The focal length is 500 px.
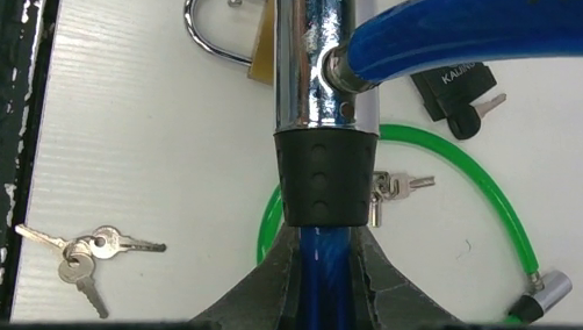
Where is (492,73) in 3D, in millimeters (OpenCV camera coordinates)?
(165, -75, 400)

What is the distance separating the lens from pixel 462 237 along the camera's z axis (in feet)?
1.260

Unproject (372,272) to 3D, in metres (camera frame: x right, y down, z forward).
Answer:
(0.017, 0.022, 0.101)

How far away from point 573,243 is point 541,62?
16.0 centimetres

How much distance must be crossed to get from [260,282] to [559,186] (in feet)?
1.297

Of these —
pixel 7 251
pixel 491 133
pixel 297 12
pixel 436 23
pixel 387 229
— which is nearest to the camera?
pixel 436 23

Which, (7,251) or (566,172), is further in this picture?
(566,172)

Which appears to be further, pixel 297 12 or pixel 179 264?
pixel 179 264

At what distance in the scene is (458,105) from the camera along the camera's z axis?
0.358 m

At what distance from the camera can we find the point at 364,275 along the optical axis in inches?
3.91

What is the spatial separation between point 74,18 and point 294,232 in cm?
25.2

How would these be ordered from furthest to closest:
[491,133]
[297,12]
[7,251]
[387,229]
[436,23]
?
[491,133]
[387,229]
[7,251]
[297,12]
[436,23]

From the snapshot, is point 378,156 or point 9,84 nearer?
point 9,84

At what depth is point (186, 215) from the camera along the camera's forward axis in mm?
326

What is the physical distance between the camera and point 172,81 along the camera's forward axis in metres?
0.327

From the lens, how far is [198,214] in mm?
328

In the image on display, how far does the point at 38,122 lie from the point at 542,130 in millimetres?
376

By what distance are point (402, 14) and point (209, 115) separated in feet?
0.865

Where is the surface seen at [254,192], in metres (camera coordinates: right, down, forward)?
(-0.024, 0.018, 0.339)

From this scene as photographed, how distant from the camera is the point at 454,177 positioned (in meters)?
0.384

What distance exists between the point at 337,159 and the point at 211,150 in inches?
9.15

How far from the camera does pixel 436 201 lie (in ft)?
1.242

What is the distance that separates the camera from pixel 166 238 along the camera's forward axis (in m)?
0.322
